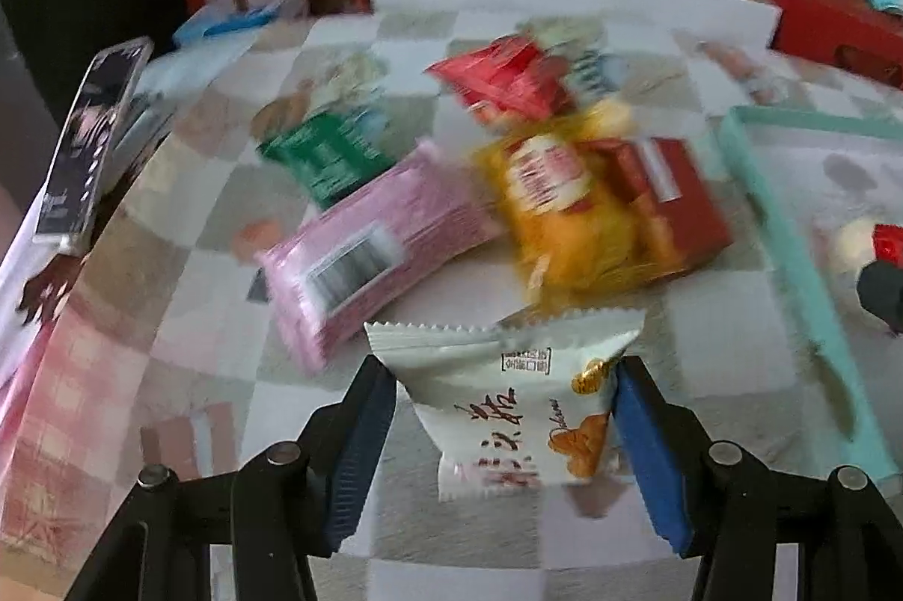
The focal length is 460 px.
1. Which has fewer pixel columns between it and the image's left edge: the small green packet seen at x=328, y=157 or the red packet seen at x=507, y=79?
The small green packet
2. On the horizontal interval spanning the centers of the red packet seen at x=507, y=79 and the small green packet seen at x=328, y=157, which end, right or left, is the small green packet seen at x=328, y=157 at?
Left
